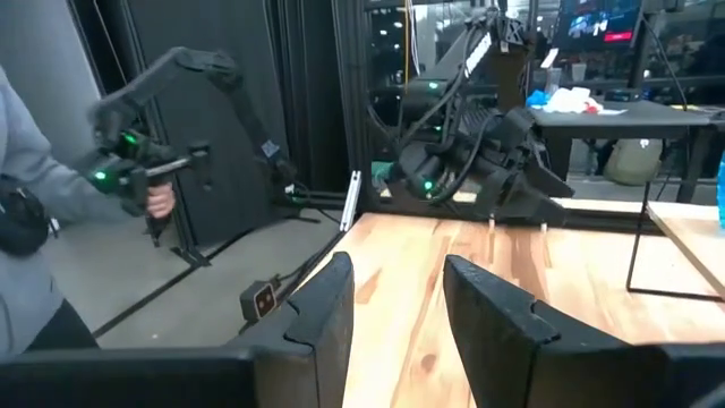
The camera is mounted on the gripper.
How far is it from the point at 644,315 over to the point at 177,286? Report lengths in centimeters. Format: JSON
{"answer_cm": 236.4}
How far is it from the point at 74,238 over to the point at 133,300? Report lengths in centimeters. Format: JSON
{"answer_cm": 138.4}
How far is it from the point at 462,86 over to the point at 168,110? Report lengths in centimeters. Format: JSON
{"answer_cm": 233.3}
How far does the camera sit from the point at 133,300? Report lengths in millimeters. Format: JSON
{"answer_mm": 2110}
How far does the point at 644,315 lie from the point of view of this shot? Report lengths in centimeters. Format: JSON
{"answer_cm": 51.2}
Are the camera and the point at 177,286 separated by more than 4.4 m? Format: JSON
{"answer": false}
